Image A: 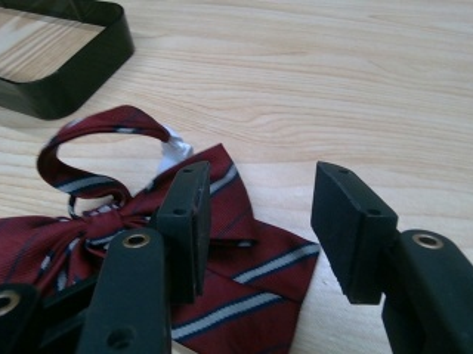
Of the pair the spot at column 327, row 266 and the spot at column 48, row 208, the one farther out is the spot at column 48, row 208.
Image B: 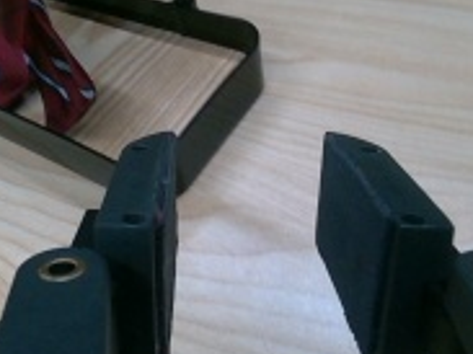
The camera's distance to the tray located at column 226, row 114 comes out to 10.0 inches.
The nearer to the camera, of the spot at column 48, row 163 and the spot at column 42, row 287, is the spot at column 42, row 287.
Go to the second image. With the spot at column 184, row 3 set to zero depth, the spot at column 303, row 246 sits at -2.4 inches.
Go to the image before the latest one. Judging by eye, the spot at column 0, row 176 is 7.3 inches from the camera.
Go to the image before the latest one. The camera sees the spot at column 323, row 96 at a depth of 8.1 inches.
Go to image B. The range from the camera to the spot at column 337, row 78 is 10.9 inches.
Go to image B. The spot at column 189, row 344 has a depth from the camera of 8.2 inches.
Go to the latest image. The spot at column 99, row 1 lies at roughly 12.6 inches from the camera.
